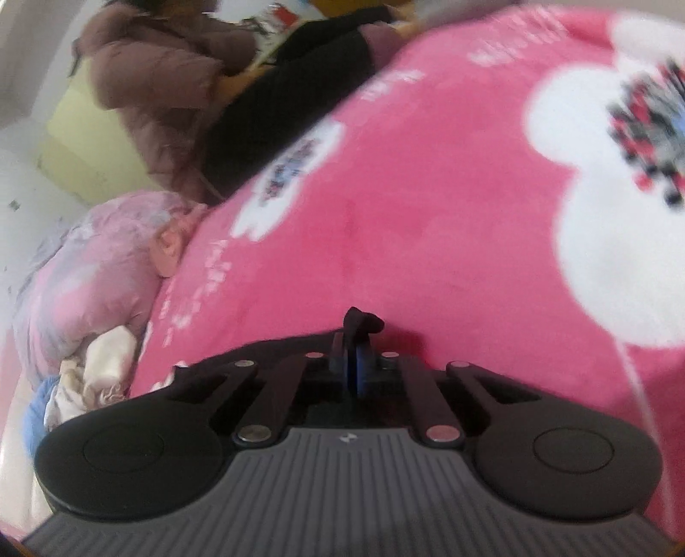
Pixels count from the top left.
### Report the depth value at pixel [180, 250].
67.6 cm

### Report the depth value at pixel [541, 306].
10.9 cm

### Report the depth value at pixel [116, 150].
150.4 cm

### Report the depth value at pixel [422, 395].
7.1 cm

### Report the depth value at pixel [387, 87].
33.5 cm

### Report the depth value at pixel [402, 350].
14.9 cm

